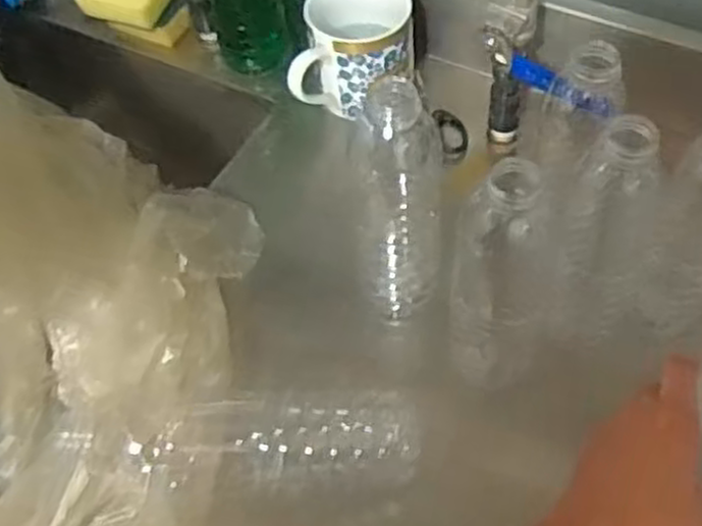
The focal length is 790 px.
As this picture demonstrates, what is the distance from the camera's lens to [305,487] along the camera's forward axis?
0.538 metres

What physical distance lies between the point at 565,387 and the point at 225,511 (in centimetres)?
25.8

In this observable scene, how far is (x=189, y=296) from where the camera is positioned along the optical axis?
0.566 m

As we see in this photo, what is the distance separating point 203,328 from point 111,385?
7.5 cm

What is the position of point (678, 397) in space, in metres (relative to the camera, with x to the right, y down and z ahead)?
(0.171, 0.070, 0.399)

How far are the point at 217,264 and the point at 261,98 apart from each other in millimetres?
199

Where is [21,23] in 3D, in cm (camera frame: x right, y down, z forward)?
(-32.7, -24.4, 82.5)

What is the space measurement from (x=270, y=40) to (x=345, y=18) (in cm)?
7.3

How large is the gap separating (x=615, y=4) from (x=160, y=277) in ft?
1.431

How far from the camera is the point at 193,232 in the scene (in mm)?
585

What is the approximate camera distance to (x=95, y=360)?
20.43 inches

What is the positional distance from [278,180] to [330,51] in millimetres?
156

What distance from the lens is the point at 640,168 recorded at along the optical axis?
1.387 ft

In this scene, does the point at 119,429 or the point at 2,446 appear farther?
the point at 2,446

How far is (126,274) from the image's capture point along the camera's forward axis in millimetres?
544

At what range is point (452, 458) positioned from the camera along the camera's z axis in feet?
1.781

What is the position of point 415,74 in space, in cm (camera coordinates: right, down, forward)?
(6.0, -17.4, 71.0)

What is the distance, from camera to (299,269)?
80.5 cm

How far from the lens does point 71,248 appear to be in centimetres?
57.1
